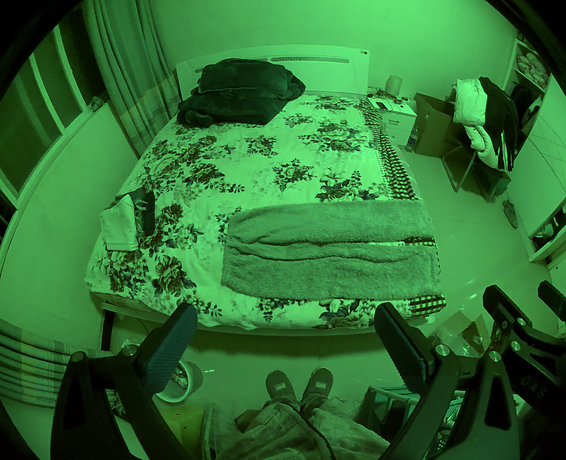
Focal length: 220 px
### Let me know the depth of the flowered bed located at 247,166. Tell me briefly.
112.8 centimeters or so.

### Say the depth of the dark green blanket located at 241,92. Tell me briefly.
Around 132.2 centimeters.

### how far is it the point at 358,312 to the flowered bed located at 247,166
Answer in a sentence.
I get 90.9 centimeters.

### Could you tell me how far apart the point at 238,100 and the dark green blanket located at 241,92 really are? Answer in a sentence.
My estimate is 8.0 centimeters.

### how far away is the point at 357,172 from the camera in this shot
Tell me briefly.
Roughly 106.0 centimeters from the viewpoint.

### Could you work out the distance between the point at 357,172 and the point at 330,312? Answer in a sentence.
I get 72.3 centimeters.

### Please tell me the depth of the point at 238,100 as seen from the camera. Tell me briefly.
Depth: 132.6 centimeters.

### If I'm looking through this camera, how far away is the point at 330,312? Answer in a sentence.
Its depth is about 76.9 centimeters.

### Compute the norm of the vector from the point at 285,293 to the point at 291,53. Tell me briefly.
Approximately 203.6 centimeters.

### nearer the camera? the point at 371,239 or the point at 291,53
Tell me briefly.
The point at 371,239, by the look of it.

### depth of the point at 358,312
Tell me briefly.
Approximately 76.0 centimeters.

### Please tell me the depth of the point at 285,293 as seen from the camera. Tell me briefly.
Roughly 80.1 centimeters from the viewpoint.

